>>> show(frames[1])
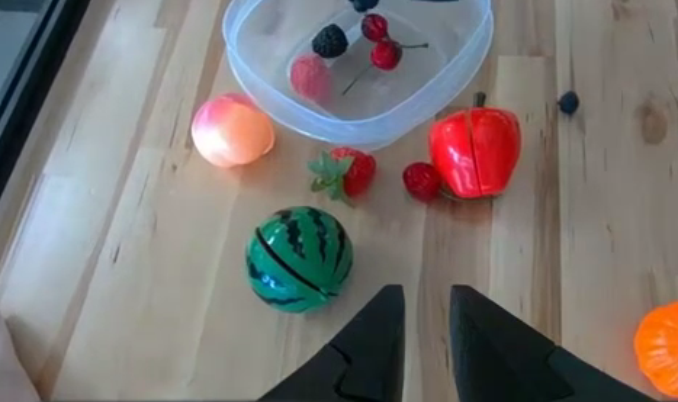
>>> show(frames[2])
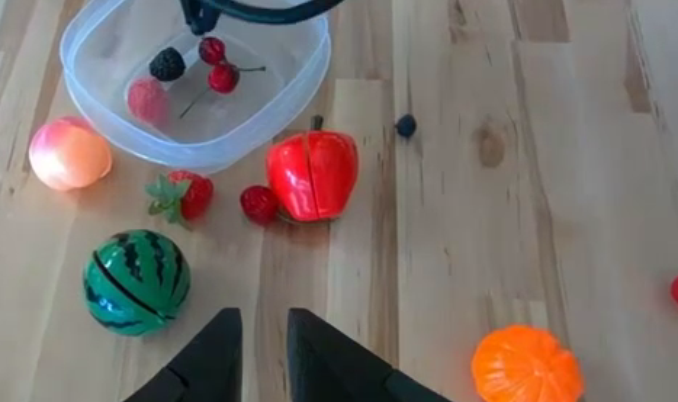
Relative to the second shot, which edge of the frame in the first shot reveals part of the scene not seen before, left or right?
left
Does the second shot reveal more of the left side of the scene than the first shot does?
no
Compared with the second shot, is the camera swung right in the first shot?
no
